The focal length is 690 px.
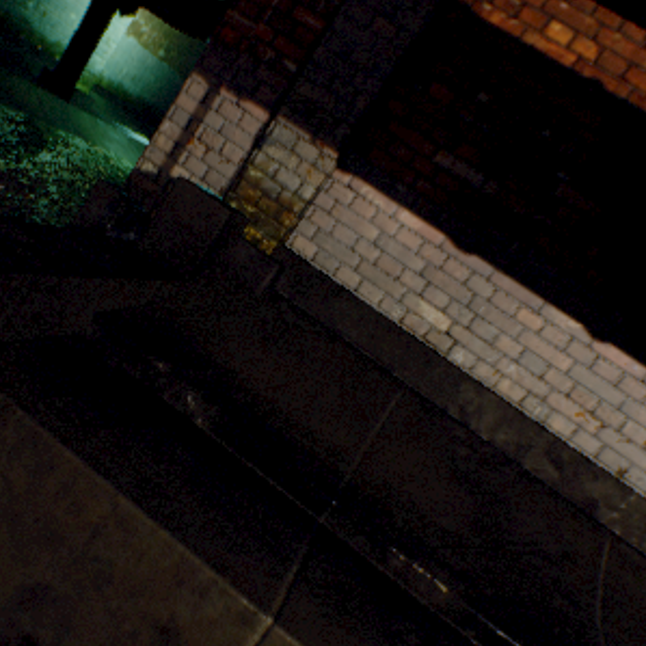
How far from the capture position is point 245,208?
13.1ft

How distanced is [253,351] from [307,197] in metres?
0.98

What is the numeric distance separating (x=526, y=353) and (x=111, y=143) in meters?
8.41

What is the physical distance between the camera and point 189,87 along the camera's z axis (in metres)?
4.26

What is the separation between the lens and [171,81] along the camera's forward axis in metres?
22.5

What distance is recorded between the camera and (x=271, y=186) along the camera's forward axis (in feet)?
13.0

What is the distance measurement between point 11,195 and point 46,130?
4196mm

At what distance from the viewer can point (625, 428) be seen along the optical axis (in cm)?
393

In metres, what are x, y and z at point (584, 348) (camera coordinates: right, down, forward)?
(1.36, 0.14, 3.94)

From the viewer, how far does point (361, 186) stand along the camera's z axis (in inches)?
160

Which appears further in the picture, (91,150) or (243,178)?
(91,150)

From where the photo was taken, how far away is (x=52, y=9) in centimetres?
1561

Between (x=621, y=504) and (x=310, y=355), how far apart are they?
179cm

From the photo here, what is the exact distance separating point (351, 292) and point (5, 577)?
2.54m

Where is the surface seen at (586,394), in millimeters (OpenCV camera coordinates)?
(1378, 386, 3949)

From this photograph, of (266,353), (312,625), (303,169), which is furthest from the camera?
(303,169)

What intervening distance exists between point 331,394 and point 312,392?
0.40 feet

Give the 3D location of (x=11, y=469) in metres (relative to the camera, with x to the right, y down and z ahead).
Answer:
(-0.94, 0.44, 1.95)

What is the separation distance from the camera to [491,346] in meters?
4.01

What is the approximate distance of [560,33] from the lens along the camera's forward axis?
3896mm

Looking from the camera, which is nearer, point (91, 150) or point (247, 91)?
point (247, 91)

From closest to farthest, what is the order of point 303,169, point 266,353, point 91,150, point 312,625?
1. point 312,625
2. point 266,353
3. point 303,169
4. point 91,150

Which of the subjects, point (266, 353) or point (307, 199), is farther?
point (307, 199)
